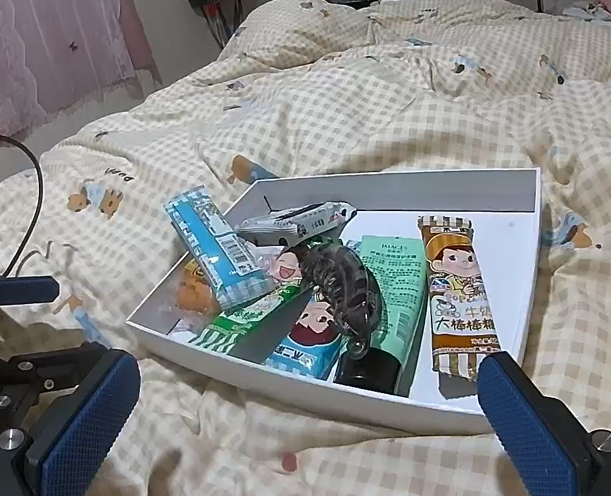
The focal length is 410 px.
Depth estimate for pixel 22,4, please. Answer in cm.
106.4 cm
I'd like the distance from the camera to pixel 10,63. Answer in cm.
113.0 cm
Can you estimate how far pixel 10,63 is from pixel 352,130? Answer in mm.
1492 mm
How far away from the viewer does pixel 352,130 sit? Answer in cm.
40.3 cm
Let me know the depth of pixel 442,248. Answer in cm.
25.5 cm
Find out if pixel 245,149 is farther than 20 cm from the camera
yes
